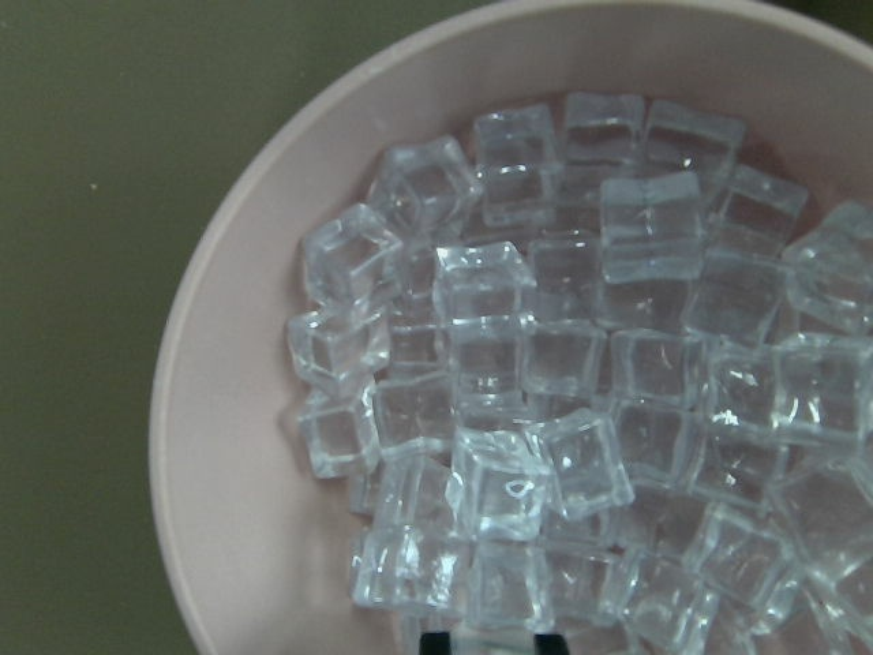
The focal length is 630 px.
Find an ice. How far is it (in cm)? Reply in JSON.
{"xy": [337, 429], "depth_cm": 18.7}
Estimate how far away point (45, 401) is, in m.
0.249
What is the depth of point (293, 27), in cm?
22.8
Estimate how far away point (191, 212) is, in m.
0.238
